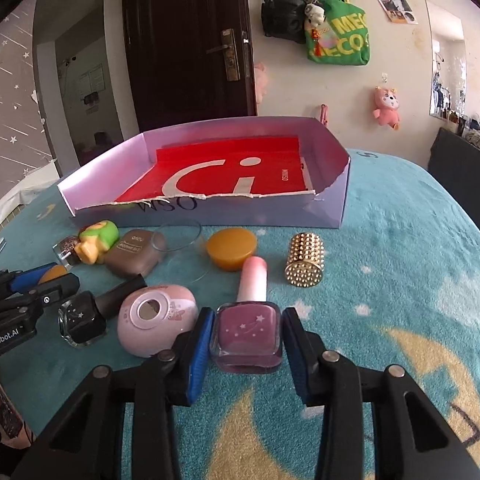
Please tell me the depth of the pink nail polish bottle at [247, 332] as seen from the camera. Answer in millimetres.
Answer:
roughly 101 mm
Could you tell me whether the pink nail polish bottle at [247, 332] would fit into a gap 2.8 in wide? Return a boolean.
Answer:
true
